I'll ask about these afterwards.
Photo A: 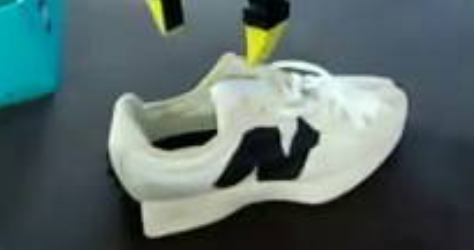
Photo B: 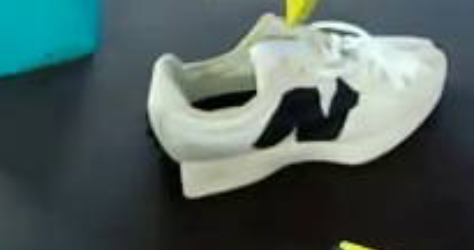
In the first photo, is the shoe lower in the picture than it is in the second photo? yes
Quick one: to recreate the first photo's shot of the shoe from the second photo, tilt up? yes
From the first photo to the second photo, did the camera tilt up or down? down
